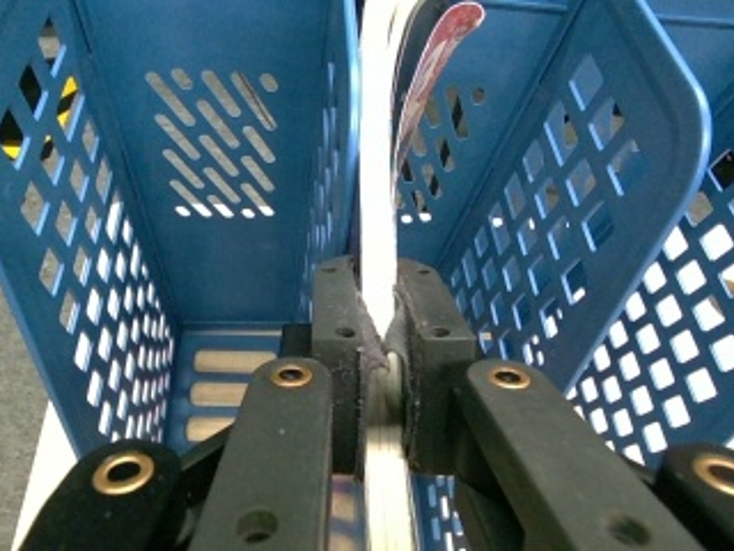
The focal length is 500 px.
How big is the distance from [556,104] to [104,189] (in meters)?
0.172

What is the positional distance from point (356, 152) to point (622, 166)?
0.311 ft

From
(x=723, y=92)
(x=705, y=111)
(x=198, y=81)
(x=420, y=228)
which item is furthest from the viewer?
(x=420, y=228)

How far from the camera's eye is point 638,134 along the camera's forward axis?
142mm

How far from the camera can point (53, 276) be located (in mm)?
151

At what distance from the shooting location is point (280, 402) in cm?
6.7

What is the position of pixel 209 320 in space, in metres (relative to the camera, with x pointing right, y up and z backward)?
(-0.114, -0.032, -0.352)

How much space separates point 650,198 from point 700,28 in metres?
0.095

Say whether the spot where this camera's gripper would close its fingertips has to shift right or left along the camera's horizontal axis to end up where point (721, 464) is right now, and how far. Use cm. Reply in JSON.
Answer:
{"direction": "right", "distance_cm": 4.1}

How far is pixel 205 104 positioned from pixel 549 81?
131mm

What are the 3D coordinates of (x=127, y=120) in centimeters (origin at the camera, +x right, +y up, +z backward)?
(-9.6, 6.2, -19.2)

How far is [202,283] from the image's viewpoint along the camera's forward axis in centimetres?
30.6

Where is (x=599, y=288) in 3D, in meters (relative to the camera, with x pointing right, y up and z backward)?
(0.071, -0.004, -0.157)

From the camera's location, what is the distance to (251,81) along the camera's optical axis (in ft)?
0.611

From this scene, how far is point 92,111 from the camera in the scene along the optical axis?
0.556ft

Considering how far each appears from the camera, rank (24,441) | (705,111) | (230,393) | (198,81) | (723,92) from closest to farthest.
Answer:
(705,111)
(198,81)
(723,92)
(230,393)
(24,441)

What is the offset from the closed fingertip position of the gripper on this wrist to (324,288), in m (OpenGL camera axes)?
(-0.009, 0.005, 0.015)

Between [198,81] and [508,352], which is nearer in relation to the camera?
[198,81]

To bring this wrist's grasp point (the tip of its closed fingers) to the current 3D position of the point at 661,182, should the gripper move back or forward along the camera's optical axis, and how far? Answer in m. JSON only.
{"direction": "forward", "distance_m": 0.020}

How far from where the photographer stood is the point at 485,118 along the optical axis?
212 millimetres

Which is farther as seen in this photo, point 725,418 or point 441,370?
point 725,418

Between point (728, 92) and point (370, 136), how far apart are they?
178 mm

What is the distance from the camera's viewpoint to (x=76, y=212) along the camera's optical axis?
15.7cm

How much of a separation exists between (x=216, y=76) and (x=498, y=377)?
6.24 inches

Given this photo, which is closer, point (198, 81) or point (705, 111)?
point (705, 111)

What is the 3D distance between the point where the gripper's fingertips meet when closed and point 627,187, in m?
0.091

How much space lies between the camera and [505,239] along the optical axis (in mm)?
223
